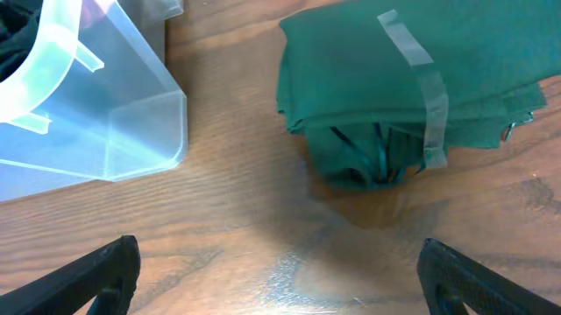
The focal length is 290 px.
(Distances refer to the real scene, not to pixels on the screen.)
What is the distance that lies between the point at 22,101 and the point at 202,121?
0.135 meters

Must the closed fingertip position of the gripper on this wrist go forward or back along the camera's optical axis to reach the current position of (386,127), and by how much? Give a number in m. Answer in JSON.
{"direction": "forward", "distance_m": 0.072}

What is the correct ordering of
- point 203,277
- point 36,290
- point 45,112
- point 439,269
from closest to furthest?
point 36,290 → point 439,269 → point 45,112 → point 203,277

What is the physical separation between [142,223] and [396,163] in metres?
0.197

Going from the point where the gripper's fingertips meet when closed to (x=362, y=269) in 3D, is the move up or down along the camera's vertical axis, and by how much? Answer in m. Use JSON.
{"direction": "down", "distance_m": 0.038}

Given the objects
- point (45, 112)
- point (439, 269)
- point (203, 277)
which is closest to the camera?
point (439, 269)

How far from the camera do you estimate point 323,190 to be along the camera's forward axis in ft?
0.672

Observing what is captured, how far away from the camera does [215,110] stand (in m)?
0.248

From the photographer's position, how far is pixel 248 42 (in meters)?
0.264

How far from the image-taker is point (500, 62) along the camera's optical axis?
153 millimetres

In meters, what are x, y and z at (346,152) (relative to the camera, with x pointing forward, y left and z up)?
(0.172, -0.042, 0.002)

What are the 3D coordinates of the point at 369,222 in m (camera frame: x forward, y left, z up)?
(0.191, -0.062, -0.045)

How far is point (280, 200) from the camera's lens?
0.210 metres

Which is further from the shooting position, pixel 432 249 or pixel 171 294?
pixel 171 294

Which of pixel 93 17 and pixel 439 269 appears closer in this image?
pixel 439 269

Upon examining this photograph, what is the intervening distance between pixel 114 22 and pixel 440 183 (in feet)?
0.748

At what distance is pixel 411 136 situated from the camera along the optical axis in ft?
0.557

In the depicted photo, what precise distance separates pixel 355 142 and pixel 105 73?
6.03 inches

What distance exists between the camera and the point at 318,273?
0.618ft

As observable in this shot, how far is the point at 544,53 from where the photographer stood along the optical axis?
0.146 m

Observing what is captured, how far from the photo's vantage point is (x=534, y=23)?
0.496 ft

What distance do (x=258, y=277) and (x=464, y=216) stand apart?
0.141 metres

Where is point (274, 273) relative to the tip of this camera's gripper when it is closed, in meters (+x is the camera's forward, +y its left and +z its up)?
(0.100, 0.002, -0.046)

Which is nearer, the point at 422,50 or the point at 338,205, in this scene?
the point at 422,50

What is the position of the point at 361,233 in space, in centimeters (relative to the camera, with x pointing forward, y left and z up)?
(19.0, -5.6, -5.2)

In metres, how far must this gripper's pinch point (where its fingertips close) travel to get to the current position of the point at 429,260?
0.049

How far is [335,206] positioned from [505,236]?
4.05 inches
